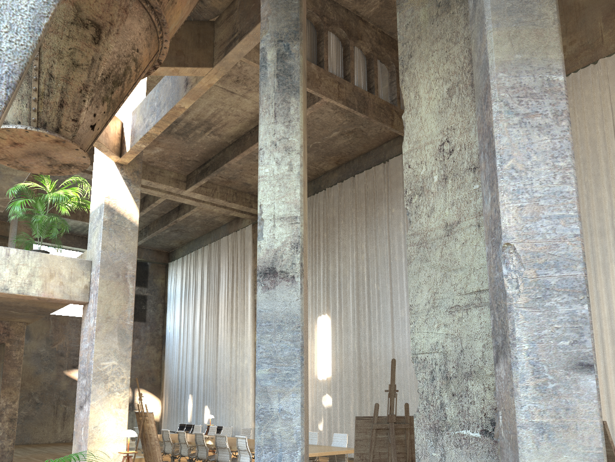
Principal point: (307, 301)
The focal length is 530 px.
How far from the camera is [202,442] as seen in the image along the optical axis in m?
12.0

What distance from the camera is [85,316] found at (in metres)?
8.78

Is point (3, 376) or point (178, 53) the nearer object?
point (178, 53)

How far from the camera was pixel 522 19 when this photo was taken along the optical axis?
238cm

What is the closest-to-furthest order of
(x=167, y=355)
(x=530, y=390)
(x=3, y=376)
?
(x=530, y=390), (x=3, y=376), (x=167, y=355)

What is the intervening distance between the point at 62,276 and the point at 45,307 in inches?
162

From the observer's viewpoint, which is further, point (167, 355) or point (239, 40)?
point (167, 355)

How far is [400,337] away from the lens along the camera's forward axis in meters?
14.4

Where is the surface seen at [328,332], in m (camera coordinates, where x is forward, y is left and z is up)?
(16.76, -0.66, -0.97)

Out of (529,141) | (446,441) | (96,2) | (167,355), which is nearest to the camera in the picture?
(529,141)

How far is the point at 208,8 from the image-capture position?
20.8 feet

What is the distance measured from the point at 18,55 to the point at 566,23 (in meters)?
13.6

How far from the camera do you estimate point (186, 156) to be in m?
16.8

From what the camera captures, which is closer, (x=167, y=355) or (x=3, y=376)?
(x=3, y=376)

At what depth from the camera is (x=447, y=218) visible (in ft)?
11.1

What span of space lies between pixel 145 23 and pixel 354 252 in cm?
1214

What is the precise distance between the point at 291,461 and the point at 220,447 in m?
8.42

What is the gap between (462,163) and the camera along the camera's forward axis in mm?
3357

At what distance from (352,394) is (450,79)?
42.0 feet

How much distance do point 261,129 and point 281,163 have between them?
1.02ft

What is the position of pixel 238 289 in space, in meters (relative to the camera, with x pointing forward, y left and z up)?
(21.39, 2.81, 0.52)

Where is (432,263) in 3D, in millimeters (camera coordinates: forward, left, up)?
(3455, -816, 253)

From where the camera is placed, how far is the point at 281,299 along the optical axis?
3.60 metres
